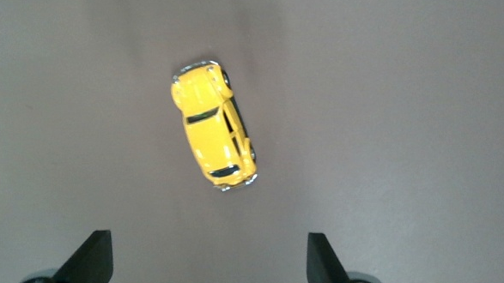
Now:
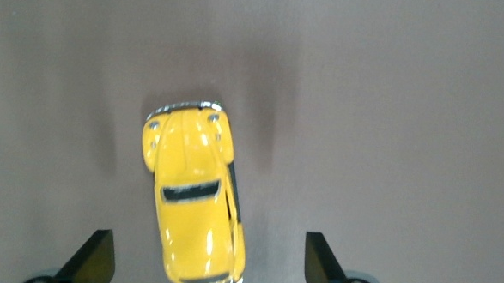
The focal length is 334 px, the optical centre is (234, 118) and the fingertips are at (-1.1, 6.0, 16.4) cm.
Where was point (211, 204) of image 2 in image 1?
[215, 121]
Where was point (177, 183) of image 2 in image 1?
[194, 113]
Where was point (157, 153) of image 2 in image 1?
[182, 98]
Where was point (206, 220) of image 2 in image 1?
[214, 132]
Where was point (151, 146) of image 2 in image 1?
[177, 94]
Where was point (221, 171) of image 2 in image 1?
[220, 102]
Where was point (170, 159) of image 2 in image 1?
[189, 100]
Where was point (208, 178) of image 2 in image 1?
[211, 107]
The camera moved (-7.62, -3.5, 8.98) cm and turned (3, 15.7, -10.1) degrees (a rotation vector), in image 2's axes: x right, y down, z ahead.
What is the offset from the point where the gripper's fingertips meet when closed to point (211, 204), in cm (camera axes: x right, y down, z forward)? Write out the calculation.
Same point in image 1: (215, 121)
Lens distortion: small
Corrected for the turn = (215, 121) rotated by (-3, -15.7, 10.1) degrees = (118, 127)
Parallax in x = 118 - 211 = -93 px
Pixels from centre = 118 - 234 = -116 px
Depth = (focal length · move right - pixels from centre · move ahead) / parallax = (334 · (-7.62) - (-116) · 8.98) / (-93) = (-2545.08 - (-1041.68)) / (-93) = -1503.4 / (-93) = 16.2 cm
Right of the camera = (x - centre x) · depth / focal length = (211 - 234) · 16.2 / 334 = -1.1 cm
Down from the camera = (y - centre y) · depth / focal length = (204 - 118) · 16.2 / 334 = 4.2 cm
Offset = (right, down, depth) - fingertips = (-1.1, 4.2, 16.2) - (-1.1, 6.0, 16.4) = (0.0, -1.8, -0.2) cm
Is that point where the fingertips would close? no
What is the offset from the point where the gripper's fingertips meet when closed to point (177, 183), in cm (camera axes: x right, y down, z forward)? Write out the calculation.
Same point in image 1: (194, 113)
Lens distortion: small
Corrected for the turn = (194, 113) rotated by (-3, -15.7, 10.1) degrees = (96, 115)
Parallax in x = 96 - 177 = -81 px
Pixels from centre = 96 - 234 = -138 px
Depth = (focal length · move right - pixels from centre · move ahead) / parallax = (334 · (-7.62) - (-138) · 8.98) / (-81) = (-2545.08 - (-1239.24)) / (-81) = -1305.84 / (-81) = 16.1 cm
Right of the camera = (x - centre x) · depth / focal length = (177 - 234) · 16.1 / 334 = -2.7 cm
Down from the camera = (y - centre y) · depth / focal length = (183 - 118) · 16.1 / 334 = 3.1 cm
Offset = (right, down, depth) - fingertips = (-2.7, 3.1, 16.1) - (-1.1, 6.0, 16.4) = (-1.6, -2.9, -0.3) cm
Is that point where the fingertips would close? no
